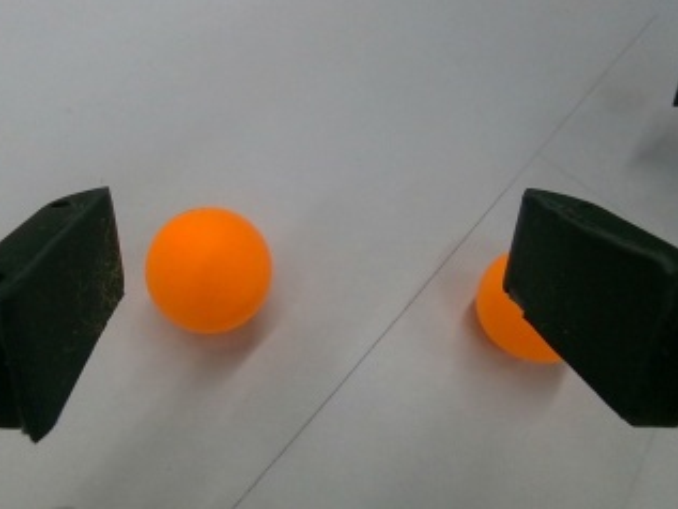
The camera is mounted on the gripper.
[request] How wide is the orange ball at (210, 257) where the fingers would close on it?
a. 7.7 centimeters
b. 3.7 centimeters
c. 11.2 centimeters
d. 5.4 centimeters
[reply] b
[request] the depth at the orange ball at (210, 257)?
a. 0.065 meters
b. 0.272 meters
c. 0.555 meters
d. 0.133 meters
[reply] d
